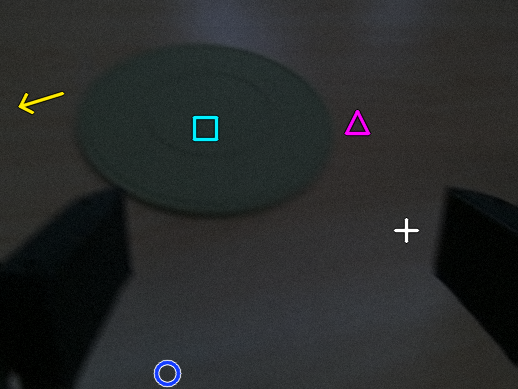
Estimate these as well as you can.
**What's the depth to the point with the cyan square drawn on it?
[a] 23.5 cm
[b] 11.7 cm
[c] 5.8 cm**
[a] 23.5 cm

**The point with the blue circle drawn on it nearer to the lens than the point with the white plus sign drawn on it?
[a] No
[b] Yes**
[b] Yes

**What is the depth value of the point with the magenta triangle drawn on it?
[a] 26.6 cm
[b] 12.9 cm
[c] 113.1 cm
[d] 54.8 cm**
[a] 26.6 cm

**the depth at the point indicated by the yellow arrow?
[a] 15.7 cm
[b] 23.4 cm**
[b] 23.4 cm

